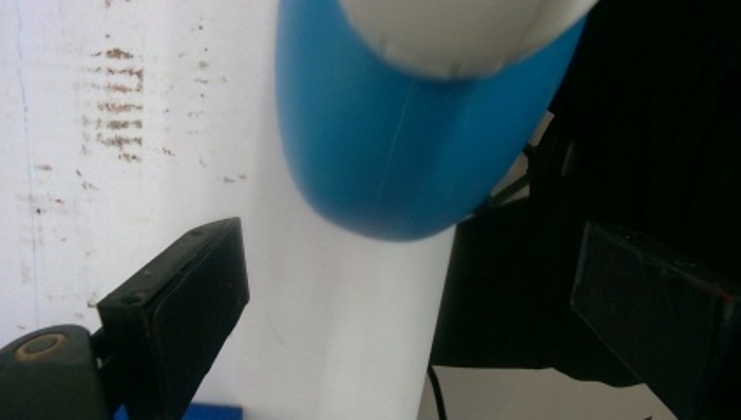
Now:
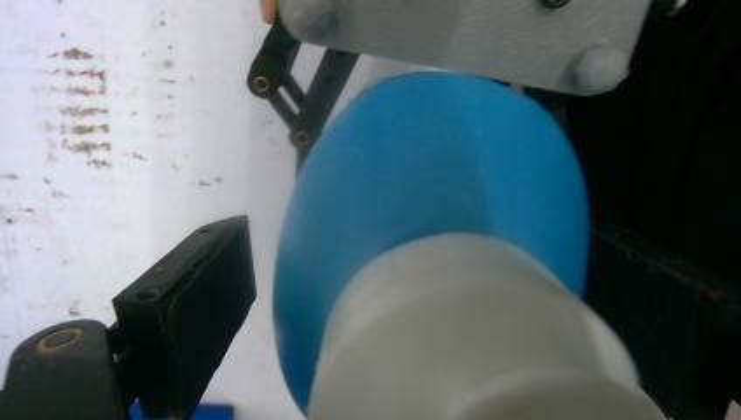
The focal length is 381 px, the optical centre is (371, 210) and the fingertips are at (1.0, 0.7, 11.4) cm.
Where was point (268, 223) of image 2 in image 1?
[287, 219]
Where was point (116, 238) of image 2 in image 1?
[139, 231]
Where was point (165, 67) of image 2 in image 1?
[199, 68]
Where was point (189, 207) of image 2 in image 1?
[213, 202]
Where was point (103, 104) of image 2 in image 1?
[139, 100]
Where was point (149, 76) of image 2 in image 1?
[184, 75]
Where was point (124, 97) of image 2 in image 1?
[159, 94]
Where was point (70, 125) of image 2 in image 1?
[106, 120]
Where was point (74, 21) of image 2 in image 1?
[118, 24]
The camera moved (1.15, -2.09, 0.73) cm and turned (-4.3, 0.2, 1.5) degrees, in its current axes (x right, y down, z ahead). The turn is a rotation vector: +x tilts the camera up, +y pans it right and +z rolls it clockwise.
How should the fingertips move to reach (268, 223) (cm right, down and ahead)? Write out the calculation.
Match in image 1: (287, 219)
Lens distortion: small
With the camera's turn undone = (287, 219) rotated by (4.3, -0.2, -1.5) degrees = (285, 193)
Parallax in y = 193 - 223 = -30 px
Pixels from centre = 193 - 210 = -17 px
Depth = (focal length * move down - pixels from centre * move ahead) / parallax = (381 * (-2.09) - (-17) * 0.73) / (-30) = (-796.29 - (-12.41)) / (-30) = -783.88 / (-30) = 26.1 cm
Right of the camera = (x - centre x) * depth / focal length = (268 - 371) * 26.1 / 381 = -7.1 cm
Down from the camera = (y - centre y) * depth / focal length = (223 - 210) * 26.1 / 381 = 0.9 cm
Offset = (right, down, depth) - fingertips = (-7.1, 0.9, 26.1) - (1.0, 0.7, 11.4) = (-8.1, 0.2, 14.7) cm
Between the fingers? no
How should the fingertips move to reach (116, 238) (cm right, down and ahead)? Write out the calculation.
Match in image 1: (139, 231)
Lens distortion: small
With the camera's turn undone = (139, 231) rotated by (4.3, -0.2, -1.5) degrees = (138, 208)
Parallax in y = 208 - 238 = -30 px
Pixels from centre = 208 - 210 = -2 px
Depth = (focal length * move down - pixels from centre * move ahead) / parallax = (381 * (-2.09) - (-2) * 0.73) / (-30) = (-796.29 - (-1.46)) / (-30) = -794.83 / (-30) = 26.5 cm
Right of the camera ~ -17.9 cm
Down from the camera ~ 2.0 cm
Offset = (right, down, depth) - fingertips = (-17.9, 2.0, 26.5) - (1.0, 0.7, 11.4) = (-18.9, 1.3, 15.1) cm
Between the fingers? no
